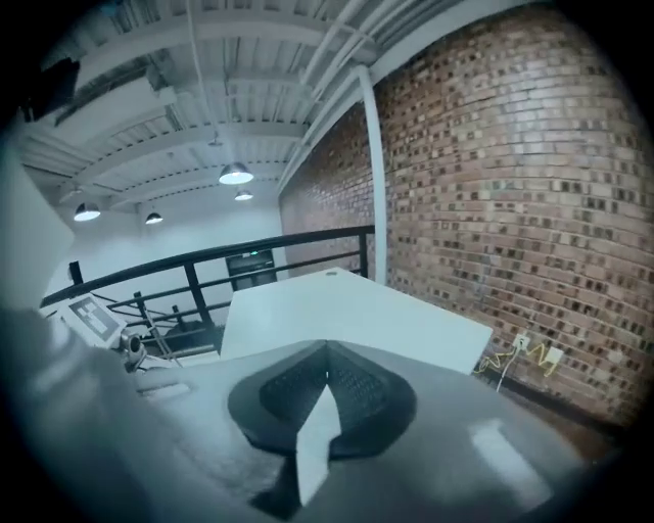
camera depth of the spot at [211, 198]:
167.2 in.
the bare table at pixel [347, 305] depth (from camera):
20.1 in.
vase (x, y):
No vase visible.
